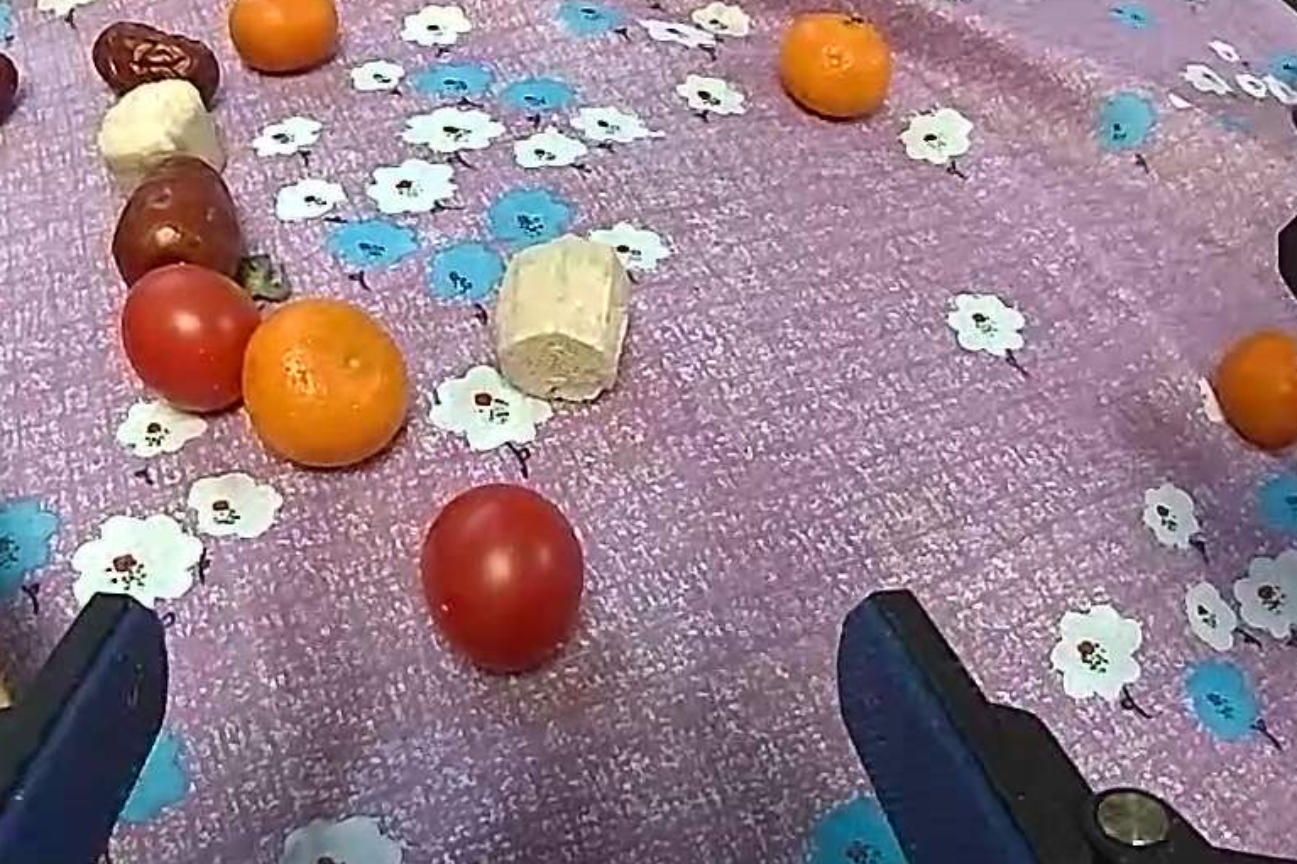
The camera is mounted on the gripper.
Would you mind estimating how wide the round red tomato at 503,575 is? 0.028 metres
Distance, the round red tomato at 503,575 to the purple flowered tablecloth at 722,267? 0.123 metres
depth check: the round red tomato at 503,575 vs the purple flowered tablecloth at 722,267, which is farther the purple flowered tablecloth
